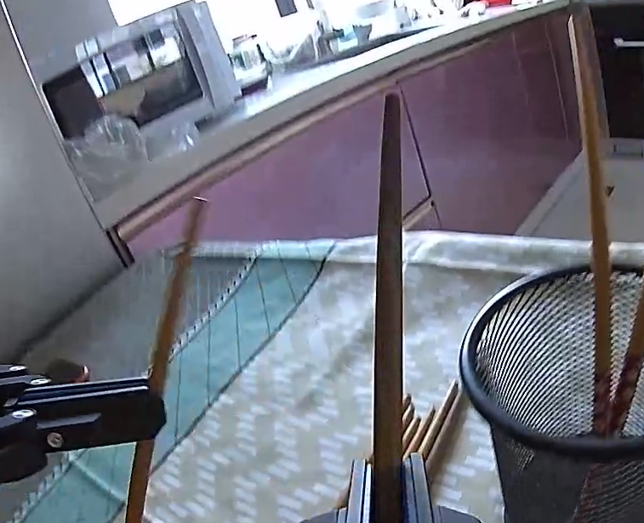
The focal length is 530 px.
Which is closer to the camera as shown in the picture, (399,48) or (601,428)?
(601,428)

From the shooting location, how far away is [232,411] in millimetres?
330

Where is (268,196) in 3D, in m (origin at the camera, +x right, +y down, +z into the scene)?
(-0.094, -0.116, 0.913)

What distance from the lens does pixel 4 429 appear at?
5.20 inches

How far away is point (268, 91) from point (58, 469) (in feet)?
3.183

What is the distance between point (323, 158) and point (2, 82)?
2.049ft

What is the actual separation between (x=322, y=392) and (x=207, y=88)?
79.9 cm

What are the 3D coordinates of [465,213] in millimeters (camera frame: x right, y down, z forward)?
(391, -137, 1403)

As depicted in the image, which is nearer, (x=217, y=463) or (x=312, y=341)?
(x=217, y=463)

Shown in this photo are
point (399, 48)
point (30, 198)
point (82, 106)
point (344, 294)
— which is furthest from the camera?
point (399, 48)

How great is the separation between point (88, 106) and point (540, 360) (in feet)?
2.933

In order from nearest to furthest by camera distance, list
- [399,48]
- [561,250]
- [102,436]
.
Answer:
[102,436]
[561,250]
[399,48]

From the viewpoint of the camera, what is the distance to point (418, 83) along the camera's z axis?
3.969 ft

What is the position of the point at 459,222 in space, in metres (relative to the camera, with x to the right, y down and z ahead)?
(0.369, -0.111, 1.381)

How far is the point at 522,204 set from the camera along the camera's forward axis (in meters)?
1.687

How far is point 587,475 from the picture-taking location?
0.386 feet

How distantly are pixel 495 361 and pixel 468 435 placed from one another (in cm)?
9.5

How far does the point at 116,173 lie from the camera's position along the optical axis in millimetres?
718

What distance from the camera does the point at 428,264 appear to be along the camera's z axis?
0.378m

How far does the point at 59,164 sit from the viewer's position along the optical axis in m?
0.570

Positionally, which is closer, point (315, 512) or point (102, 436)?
point (102, 436)

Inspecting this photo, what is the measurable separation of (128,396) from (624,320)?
0.172 m

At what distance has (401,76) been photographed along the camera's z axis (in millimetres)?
1155
